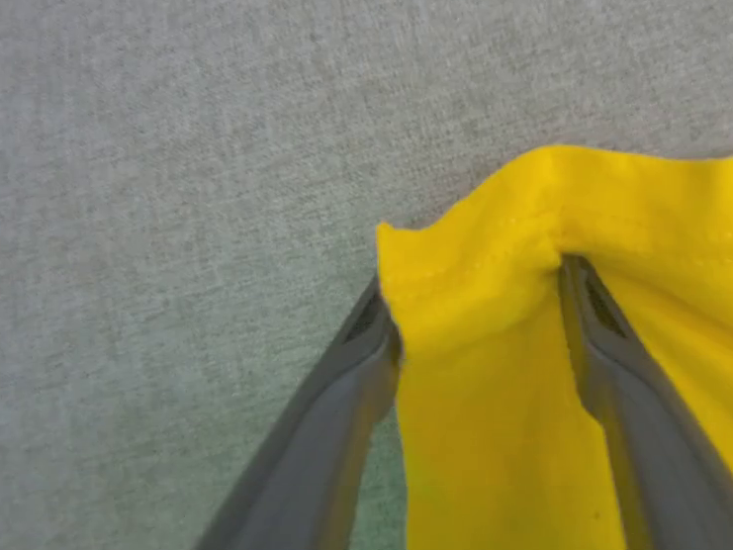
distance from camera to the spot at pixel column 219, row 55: 110mm.
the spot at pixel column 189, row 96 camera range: 112mm.
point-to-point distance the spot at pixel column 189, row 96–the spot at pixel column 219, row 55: 11mm.
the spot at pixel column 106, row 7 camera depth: 116mm.
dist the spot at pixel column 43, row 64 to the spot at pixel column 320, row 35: 65mm.
